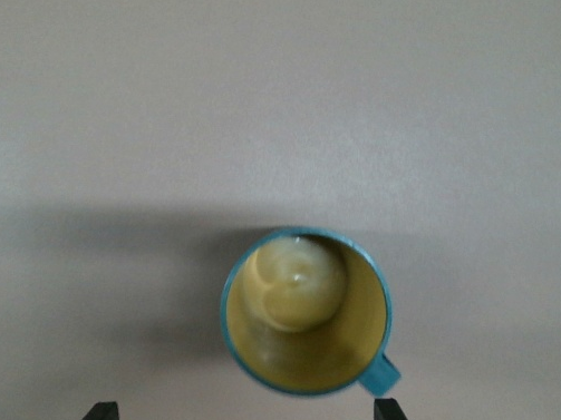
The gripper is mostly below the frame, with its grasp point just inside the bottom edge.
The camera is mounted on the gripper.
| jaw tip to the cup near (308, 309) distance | 5.7in |
